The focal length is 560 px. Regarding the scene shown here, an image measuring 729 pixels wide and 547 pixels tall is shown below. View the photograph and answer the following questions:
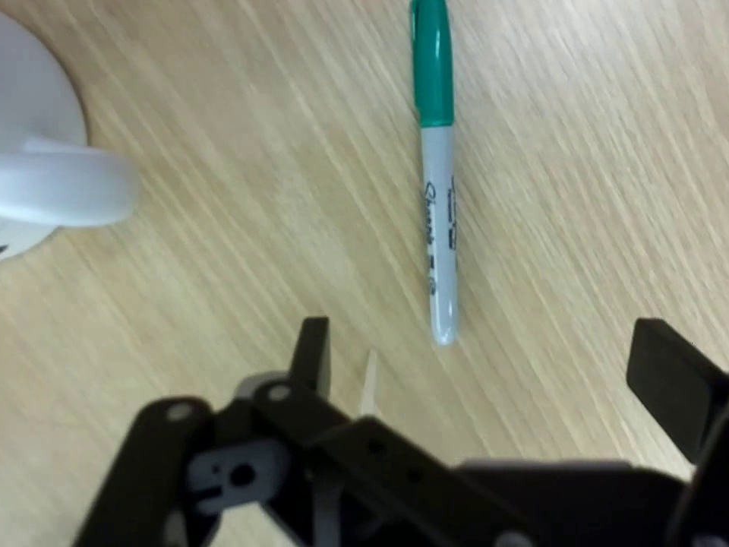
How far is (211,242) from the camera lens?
0.746ft

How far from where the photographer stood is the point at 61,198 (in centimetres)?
14.4

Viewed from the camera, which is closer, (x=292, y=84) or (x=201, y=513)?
(x=201, y=513)

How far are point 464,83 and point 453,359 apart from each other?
0.11 m

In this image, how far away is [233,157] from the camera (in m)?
0.22

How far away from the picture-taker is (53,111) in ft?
0.64

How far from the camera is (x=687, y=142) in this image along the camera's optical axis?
211mm

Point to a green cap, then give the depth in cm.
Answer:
(434,71), 20.2 cm

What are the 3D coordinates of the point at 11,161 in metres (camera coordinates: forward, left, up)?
(0.140, 0.088, 0.028)

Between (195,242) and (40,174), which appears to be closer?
(40,174)

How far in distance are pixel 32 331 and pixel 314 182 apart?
13.7 cm

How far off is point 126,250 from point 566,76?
0.18 m

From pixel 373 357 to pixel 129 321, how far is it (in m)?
0.10

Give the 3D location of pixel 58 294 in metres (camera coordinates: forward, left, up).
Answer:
(0.235, 0.128, -0.009)

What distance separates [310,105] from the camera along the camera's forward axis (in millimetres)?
213

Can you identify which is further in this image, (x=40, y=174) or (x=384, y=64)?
(x=384, y=64)

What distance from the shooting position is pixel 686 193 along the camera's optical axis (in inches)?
8.48

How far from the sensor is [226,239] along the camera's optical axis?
22.7cm
